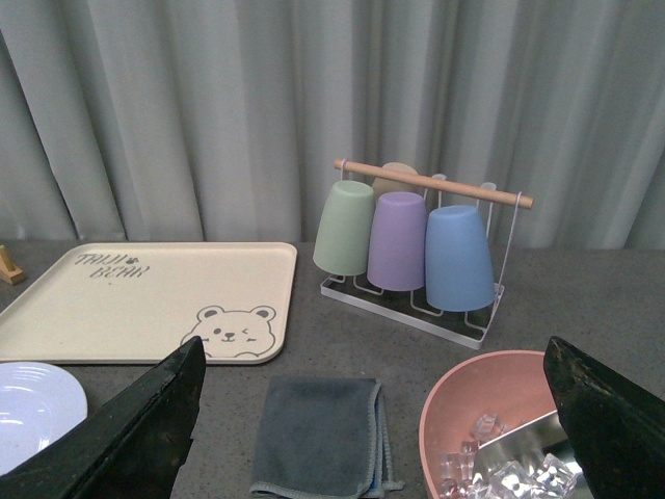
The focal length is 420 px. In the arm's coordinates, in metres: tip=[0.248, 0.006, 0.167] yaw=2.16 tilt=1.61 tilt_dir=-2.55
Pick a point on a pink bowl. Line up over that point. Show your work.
Pink bowl: at (504, 384)
Where the gripper would land: below the picture
Gap right in the picture ≈ 0.135 m
Gap up in the picture ≈ 0.185 m
Picture right, in the arm's axes = (cos(yaw), sin(yaw)) = (cos(2.16), sin(2.16)) = (-0.556, 0.831)
Picture up, in the arm's axes = (-sin(yaw), cos(yaw)) = (-0.831, -0.556)
Move = gap right · picture right + gap up · picture up = 0.135 · (-0.556, 0.831) + 0.185 · (-0.831, -0.556) = (-0.229, 0.009) m
Goal = tip + move = (0.248, 0.006) + (-0.229, 0.009) = (0.019, 0.015) m
Distance to move = √((-0.229)² + 0.009²) = 0.229 m
Lined up already (within 0.02 m)? 0.229 ≥ 0.02, so no
